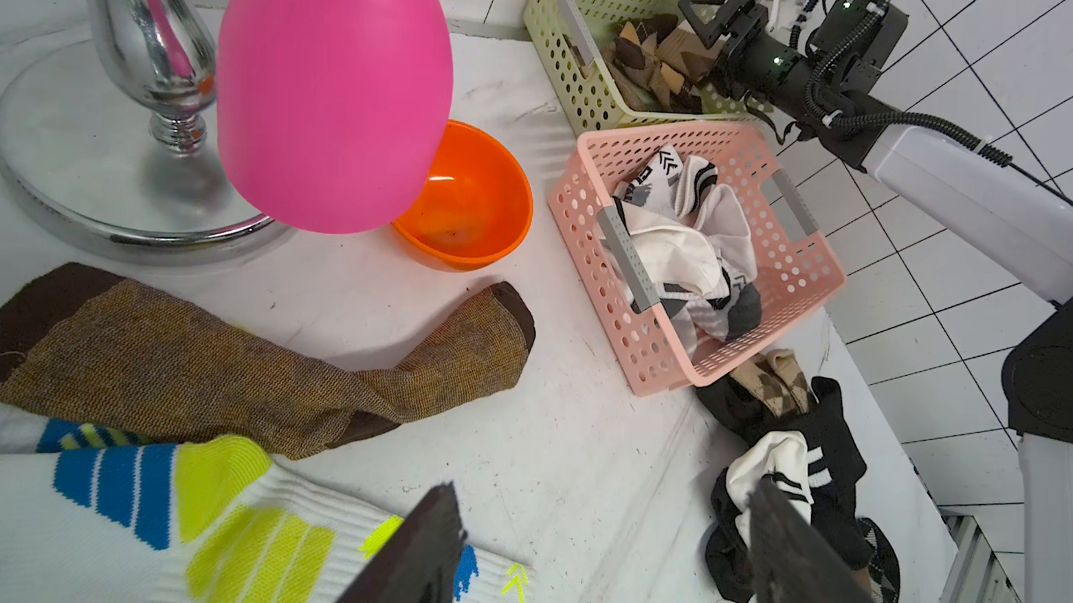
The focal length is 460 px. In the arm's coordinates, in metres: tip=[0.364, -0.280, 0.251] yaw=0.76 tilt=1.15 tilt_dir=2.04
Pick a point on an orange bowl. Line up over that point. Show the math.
Orange bowl: at (466, 222)
Spot straight below the gripper: (366, 550)
Error right in the image: about 0.019 m
Error up in the image: about 0.206 m
Image right, in the arm's axes = (cos(yaw), sin(yaw)) = (cos(0.76), sin(0.76)) = (0.725, 0.689)
Image up, in the arm's axes = (-sin(yaw), cos(yaw)) = (-0.689, 0.725)
Move = error right * image right + error up * image up = 0.019 * (0.725, 0.689) + 0.206 * (-0.689, 0.725) = (-0.128, 0.162) m
Goal = tip + move = (0.364, -0.280) + (-0.128, 0.162) = (0.236, -0.118) m
Length of the move = sqrt((-0.128)^2 + 0.162^2) = 0.206 m
Lined up before moving (within 0.02 m)? 0.206 >= 0.02, so no
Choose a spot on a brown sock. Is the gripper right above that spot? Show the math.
Brown sock: at (95, 351)
Spot straight below the gripper: (366, 550)
Error right in the image: about -0.137 m
Error up in the image: about 0.066 m
Image right, in the arm's axes = (cos(yaw), sin(yaw)) = (cos(0.76), sin(0.76)) = (0.725, 0.689)
Image up, in the arm's axes = (-sin(yaw), cos(yaw)) = (-0.689, 0.725)
Move = error right * image right + error up * image up = -0.137 * (0.725, 0.689) + 0.066 * (-0.689, 0.725) = (-0.145, -0.047) m
Goal = tip + move = (0.364, -0.280) + (-0.145, -0.047) = (0.219, -0.327) m
Length of the move = sqrt((-0.145)^2 + (-0.047)^2) = 0.152 m
Lined up (within 0.02 m)? 0.152 >= 0.02, so no
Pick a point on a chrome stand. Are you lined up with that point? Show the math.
Chrome stand: at (108, 165)
Spot straight below the gripper: (366, 550)
Error right in the image: about -0.178 m
Error up in the image: about 0.162 m
Image right, in the arm's axes = (cos(yaw), sin(yaw)) = (cos(0.76), sin(0.76)) = (0.725, 0.689)
Image up, in the arm's axes = (-sin(yaw), cos(yaw)) = (-0.689, 0.725)
Move = error right * image right + error up * image up = -0.178 * (0.725, 0.689) + 0.162 * (-0.689, 0.725) = (-0.241, -0.005) m
Goal = tip + move = (0.364, -0.280) + (-0.241, -0.005) = (0.123, -0.285) m
Length of the move = sqrt((-0.241)^2 + (-0.005)^2) = 0.241 m
Lined up (within 0.02 m)? 0.241 >= 0.02, so no
